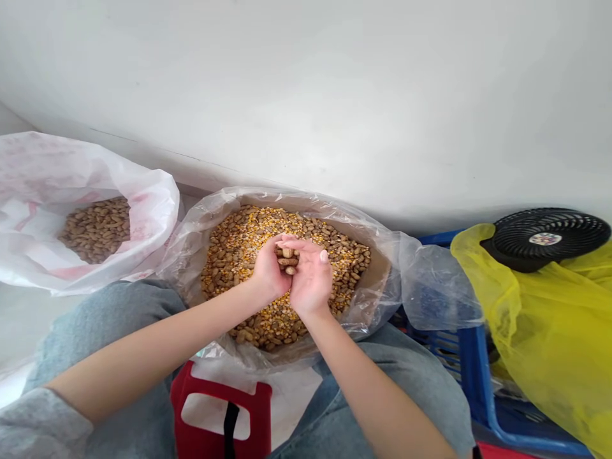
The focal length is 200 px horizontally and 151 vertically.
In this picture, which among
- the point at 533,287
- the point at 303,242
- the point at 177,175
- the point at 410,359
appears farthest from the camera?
the point at 177,175

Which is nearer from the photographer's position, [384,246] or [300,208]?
[384,246]

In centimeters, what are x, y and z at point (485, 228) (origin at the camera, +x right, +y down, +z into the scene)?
(36.2, -0.4, 47.1)

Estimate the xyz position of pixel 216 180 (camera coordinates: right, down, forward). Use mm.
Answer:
(-256, -184, 535)

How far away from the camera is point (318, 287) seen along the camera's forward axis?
0.216 meters

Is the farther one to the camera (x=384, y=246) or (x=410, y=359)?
(x=384, y=246)

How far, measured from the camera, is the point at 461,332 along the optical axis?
42.4 centimetres

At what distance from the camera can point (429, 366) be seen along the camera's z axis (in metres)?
0.293

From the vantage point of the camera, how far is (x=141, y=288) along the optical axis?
0.760 ft

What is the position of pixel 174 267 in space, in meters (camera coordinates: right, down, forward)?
(-0.254, 0.097, 0.356)

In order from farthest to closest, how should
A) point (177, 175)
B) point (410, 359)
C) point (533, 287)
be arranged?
point (177, 175), point (533, 287), point (410, 359)

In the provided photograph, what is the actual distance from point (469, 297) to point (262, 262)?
402mm

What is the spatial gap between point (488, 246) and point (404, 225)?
0.174 metres

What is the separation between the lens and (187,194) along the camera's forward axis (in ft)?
2.108

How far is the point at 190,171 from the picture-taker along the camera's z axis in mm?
496

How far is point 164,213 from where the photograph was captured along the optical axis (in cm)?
35.5

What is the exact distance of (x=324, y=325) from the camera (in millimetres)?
232

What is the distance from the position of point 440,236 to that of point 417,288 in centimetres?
21.8

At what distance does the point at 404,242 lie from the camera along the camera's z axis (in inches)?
17.86

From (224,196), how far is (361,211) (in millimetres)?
336

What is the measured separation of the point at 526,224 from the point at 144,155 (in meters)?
0.868

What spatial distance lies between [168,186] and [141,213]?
0.128m
